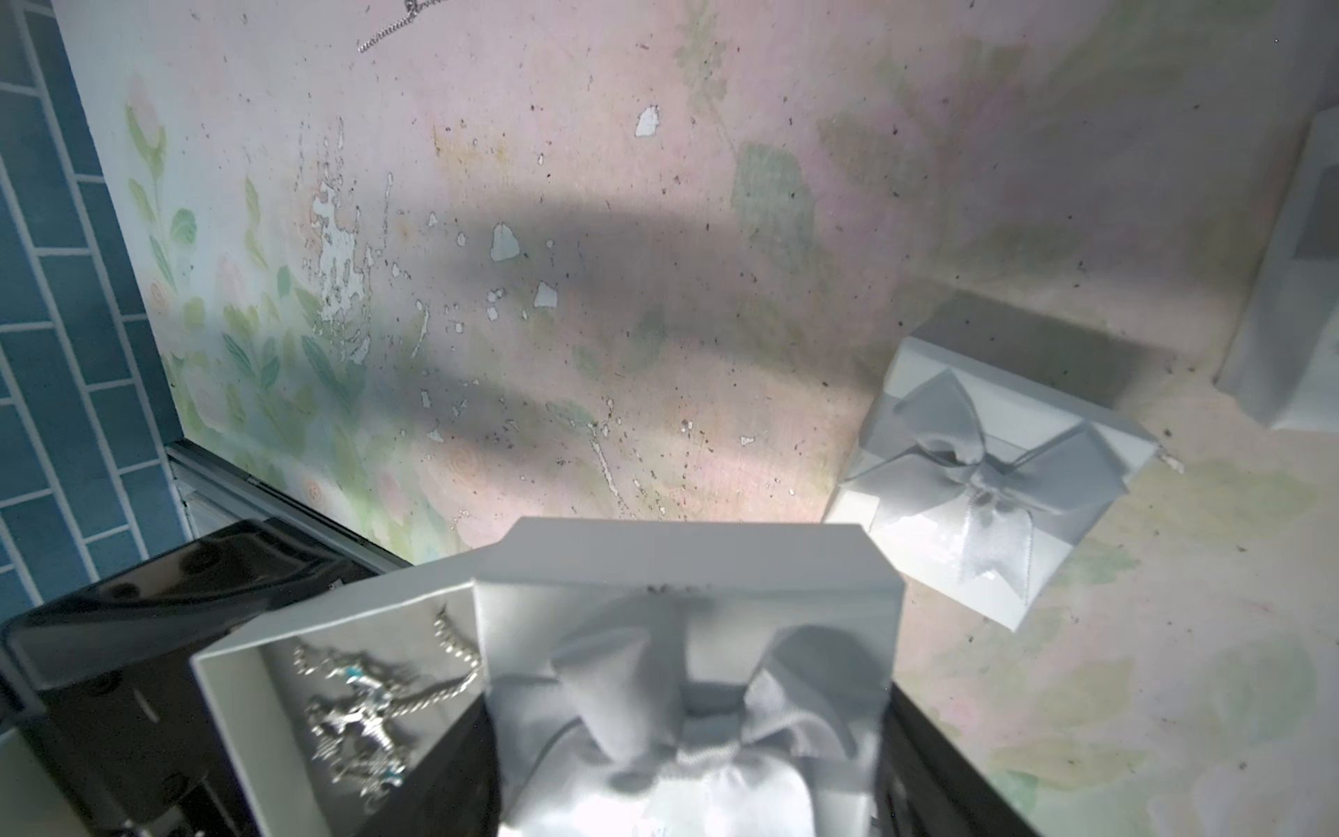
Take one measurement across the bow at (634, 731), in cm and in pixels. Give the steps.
Real size ≈ 6.0 cm
Opposite edges: (496, 731), (851, 731)
Size in pixels = 851 - 496 = 355 px
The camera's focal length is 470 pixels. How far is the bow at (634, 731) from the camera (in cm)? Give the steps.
Distance = focal length · real size / size in pixels = 470 · 6.0 / 355 = 7.9 cm
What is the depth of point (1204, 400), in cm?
15.5
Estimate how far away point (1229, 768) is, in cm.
18.0
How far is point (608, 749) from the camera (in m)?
0.077
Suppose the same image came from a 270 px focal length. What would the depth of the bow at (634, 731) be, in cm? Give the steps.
Distance = focal length · real size / size in pixels = 270 · 6.0 / 355 = 4.6 cm
